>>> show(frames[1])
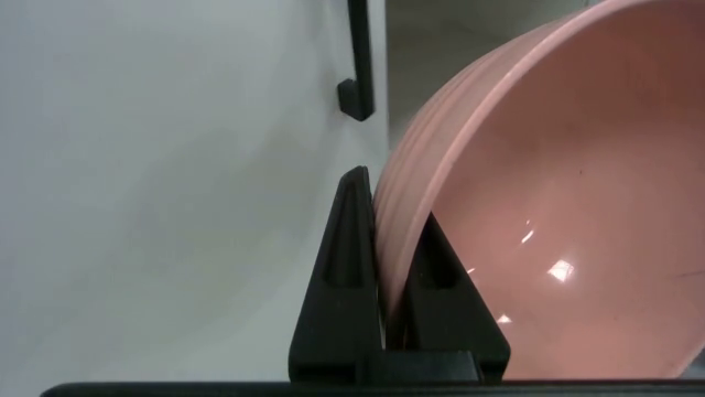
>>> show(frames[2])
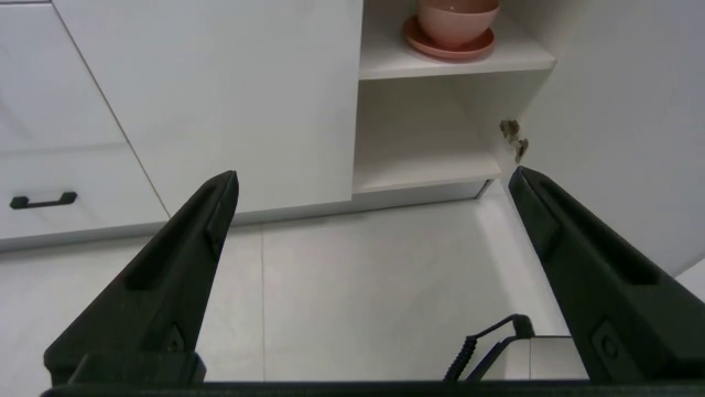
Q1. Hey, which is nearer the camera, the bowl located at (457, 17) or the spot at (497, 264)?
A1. The bowl located at (457, 17).

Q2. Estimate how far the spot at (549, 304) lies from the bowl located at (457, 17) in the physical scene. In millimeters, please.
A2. About 613 mm.

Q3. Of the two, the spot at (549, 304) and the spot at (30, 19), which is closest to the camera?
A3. The spot at (30, 19).

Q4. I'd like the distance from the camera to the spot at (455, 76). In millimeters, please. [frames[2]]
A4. About 1016 mm.

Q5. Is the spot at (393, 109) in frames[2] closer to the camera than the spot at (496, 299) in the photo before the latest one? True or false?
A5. False.

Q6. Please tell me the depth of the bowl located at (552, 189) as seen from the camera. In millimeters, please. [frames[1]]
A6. About 154 mm.

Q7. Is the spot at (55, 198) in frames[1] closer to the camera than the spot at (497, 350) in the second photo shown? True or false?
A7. True.

